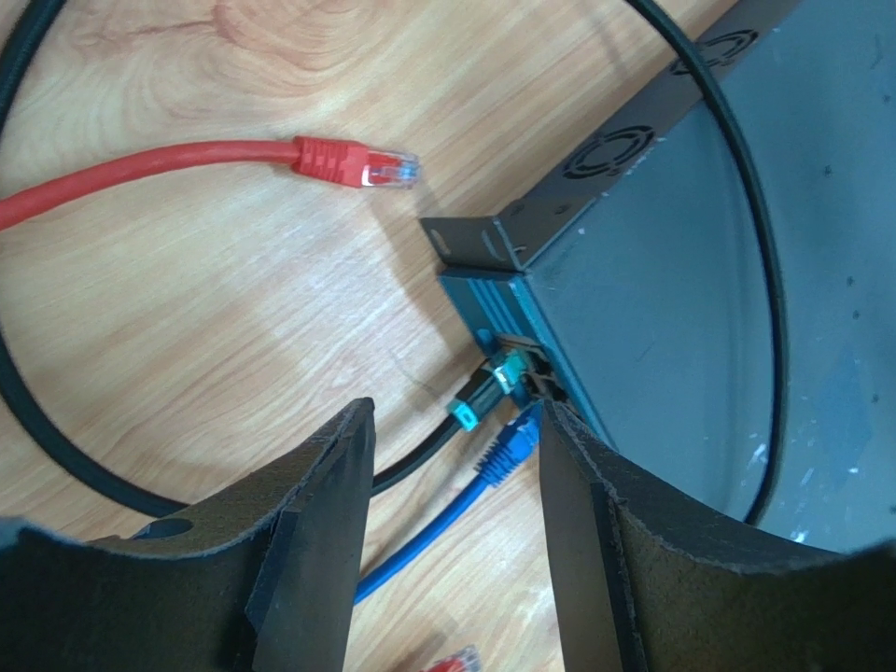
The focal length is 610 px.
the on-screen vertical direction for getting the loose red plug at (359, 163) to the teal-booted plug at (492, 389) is down
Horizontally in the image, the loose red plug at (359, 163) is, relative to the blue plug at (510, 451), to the left.
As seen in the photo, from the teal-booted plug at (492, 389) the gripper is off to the left.
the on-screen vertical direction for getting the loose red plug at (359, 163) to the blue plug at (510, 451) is down
